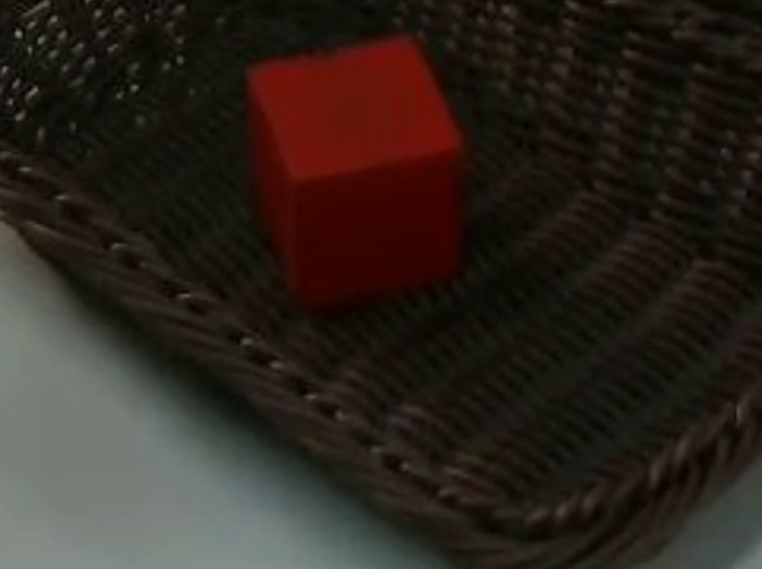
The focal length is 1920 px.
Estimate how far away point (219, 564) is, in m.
0.502
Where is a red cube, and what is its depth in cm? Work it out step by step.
Position in the image: (355, 172)
Edge pixels: (336, 47), (387, 295)
Size in pixels = √((387 − 336)² + (295 − 47)²) = 253 px
Real size ≈ 7.0 cm
Distance = focal length × real size ÷ size in pixels = 1920 × 7.0 ÷ 253 = 53.1 cm
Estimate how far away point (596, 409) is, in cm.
51.8
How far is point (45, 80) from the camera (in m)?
0.597
